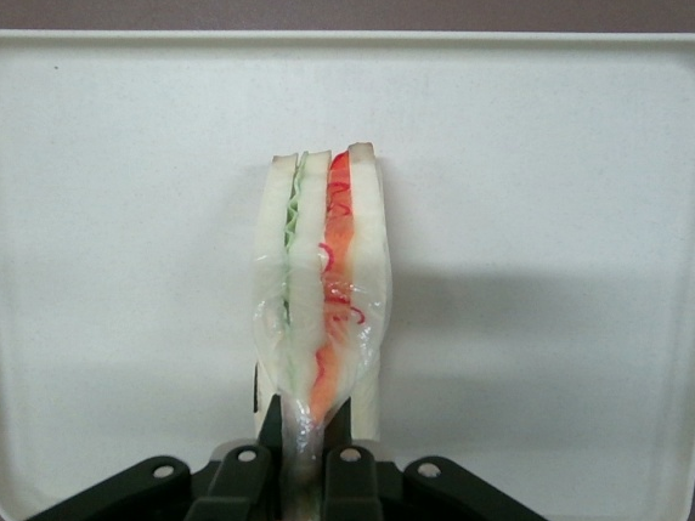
<question>please estimate depth for the tray at pixel x=588, y=214
A rough figure will do.</question>
<answer>0.23 meters</answer>
<question>Give an estimate of the distance between the tray at pixel x=588, y=214 and the spot at pixel x=475, y=386. A rough figure will do.</question>
<answer>0.10 meters</answer>
<question>Of the spot at pixel x=295, y=169 and the spot at pixel x=140, y=219, which one is farther from the camera?</question>
<answer>the spot at pixel x=140, y=219</answer>
<question>What's the z-distance of the spot at pixel x=425, y=432 from the camera? A rough figure will do.</question>
<answer>0.25 meters</answer>
